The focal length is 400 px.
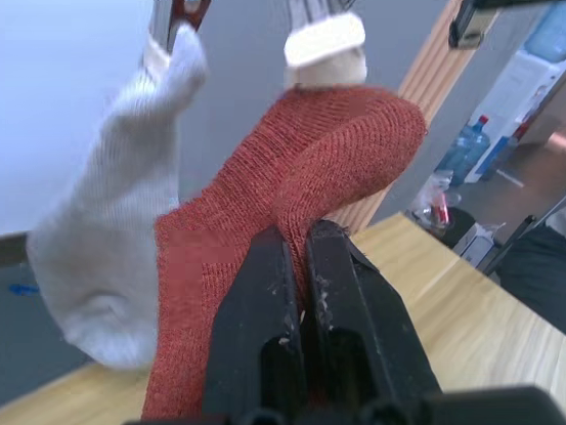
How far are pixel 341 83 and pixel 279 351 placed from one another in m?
0.083

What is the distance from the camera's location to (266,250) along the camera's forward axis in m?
0.083

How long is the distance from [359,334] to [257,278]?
0.073ft

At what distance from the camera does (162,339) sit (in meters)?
0.108

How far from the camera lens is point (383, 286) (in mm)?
74

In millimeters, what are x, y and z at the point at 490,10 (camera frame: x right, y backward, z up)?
(66, -129, 64)

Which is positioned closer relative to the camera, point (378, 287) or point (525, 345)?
point (378, 287)

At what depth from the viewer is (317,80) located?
12.0 cm

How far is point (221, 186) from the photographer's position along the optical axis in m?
0.128

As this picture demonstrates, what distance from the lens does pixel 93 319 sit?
0.234m

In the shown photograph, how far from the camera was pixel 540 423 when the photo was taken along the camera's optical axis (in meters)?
0.048

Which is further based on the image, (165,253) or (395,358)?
(165,253)

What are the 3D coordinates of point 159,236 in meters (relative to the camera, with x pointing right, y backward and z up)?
(-0.041, -0.132, -0.008)

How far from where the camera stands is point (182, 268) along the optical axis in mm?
120

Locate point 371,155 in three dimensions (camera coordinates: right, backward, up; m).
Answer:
(0.022, -0.102, 0.014)

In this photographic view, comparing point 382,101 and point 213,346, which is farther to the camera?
point 382,101

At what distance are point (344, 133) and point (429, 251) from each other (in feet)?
1.579

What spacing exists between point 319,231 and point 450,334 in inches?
15.78

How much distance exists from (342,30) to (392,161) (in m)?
0.043

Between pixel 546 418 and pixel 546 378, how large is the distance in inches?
19.23

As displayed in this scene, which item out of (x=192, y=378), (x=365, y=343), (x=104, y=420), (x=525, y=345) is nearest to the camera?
(x=365, y=343)

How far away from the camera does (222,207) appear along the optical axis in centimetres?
12.5

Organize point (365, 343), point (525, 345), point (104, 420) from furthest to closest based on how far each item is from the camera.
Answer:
point (525, 345), point (104, 420), point (365, 343)
